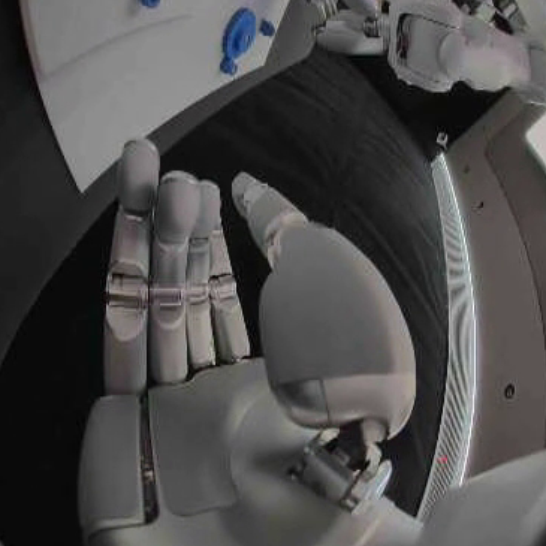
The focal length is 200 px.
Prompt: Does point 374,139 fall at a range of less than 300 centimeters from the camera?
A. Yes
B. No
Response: A

